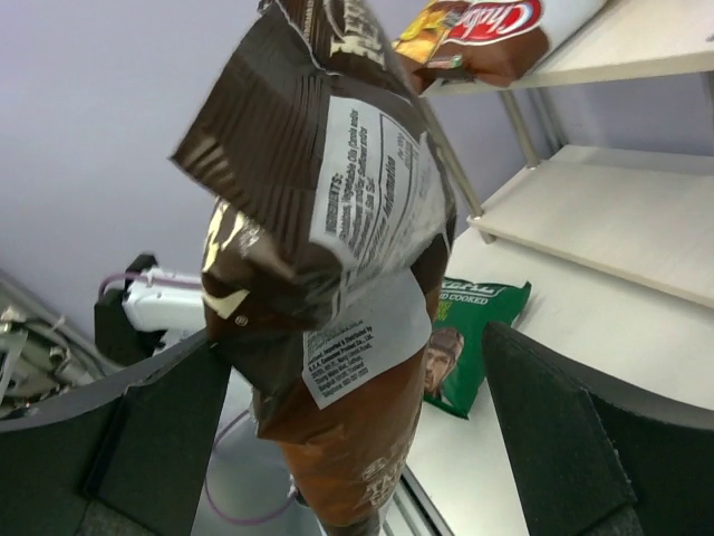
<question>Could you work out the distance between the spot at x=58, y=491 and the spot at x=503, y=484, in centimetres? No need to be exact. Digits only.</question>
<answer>55</answer>
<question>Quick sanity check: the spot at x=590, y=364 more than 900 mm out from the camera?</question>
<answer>No</answer>
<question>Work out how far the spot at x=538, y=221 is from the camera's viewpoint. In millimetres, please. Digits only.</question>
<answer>737</answer>
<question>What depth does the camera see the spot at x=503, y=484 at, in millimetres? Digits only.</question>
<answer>518</answer>
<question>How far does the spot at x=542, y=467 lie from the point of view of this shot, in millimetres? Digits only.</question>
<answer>99</answer>
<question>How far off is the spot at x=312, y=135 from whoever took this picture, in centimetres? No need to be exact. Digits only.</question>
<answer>11</answer>
